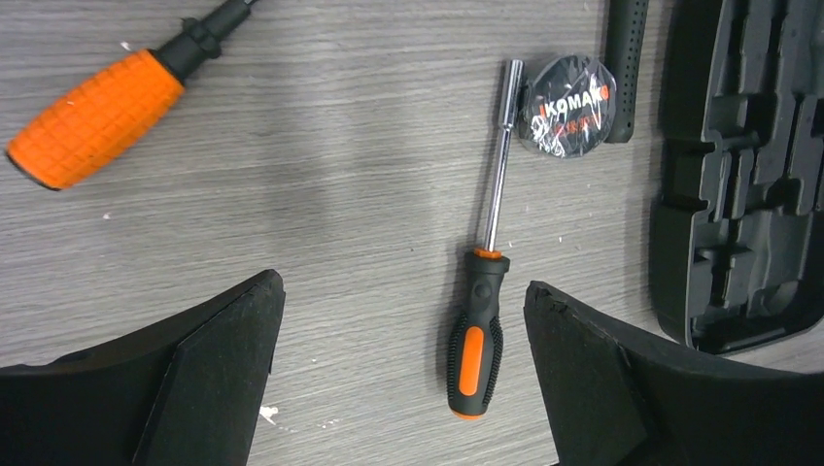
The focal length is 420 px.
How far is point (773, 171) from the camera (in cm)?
26.0
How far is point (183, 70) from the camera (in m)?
0.166
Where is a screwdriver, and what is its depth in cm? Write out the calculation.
Pixel: (101, 116)
Endpoints: (22, 172), (236, 26)
Span in pixels = √((236 - 22)² + (172 - 26)²) = 259 px
Physical span ≈ 9.7 cm
Depth = focal length × physical span / span in pixels = 420 × 9.7 / 259 = 15.7 cm
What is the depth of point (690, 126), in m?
0.233
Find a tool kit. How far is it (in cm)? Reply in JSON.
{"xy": [737, 249], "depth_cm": 27.4}
